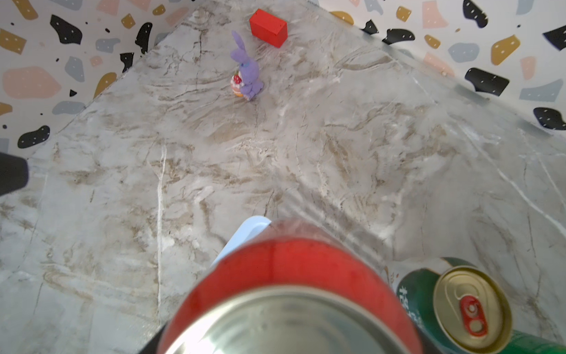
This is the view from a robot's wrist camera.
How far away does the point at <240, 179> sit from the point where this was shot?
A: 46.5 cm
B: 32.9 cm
B: 32.9 cm
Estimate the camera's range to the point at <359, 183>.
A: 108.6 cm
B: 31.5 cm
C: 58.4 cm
B: 31.5 cm
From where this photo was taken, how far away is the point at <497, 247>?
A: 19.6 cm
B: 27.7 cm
B: 27.7 cm
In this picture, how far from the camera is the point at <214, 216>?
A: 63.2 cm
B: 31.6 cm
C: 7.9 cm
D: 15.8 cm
B: 31.6 cm
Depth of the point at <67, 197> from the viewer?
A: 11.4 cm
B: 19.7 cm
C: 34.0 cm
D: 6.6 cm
C: 34.0 cm
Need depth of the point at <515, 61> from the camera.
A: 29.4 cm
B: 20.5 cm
A: 29.4 cm
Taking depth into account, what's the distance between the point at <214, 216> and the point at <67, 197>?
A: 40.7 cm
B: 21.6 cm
B: 21.6 cm
